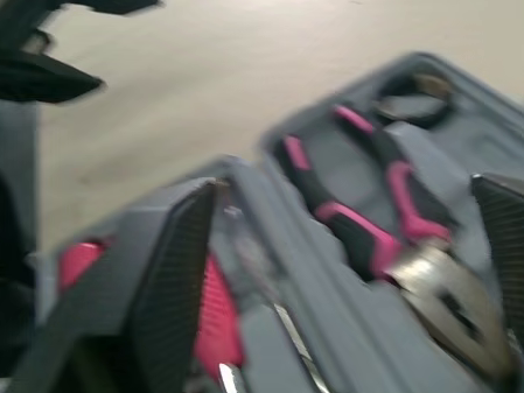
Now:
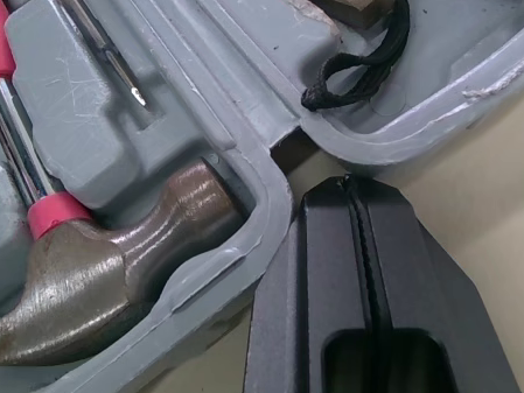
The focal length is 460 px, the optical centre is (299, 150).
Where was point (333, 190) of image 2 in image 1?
out of view
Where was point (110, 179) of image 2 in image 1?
out of view
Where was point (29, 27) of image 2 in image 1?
[256, 331]
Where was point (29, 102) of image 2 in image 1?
[256, 392]
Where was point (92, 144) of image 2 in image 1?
out of view
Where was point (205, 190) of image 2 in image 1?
out of view
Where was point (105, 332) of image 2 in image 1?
out of view
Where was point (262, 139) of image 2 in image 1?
out of view
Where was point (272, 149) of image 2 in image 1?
out of view
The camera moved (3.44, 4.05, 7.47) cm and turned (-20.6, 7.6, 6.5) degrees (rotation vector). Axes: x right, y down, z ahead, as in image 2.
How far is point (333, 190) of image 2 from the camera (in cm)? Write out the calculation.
In image 1: out of view, so can't triangulate
Estimated depth ≈ 8.8 cm
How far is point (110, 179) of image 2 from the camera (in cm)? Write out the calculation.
In image 1: out of view, so can't triangulate
Estimated depth ≈ 10.3 cm
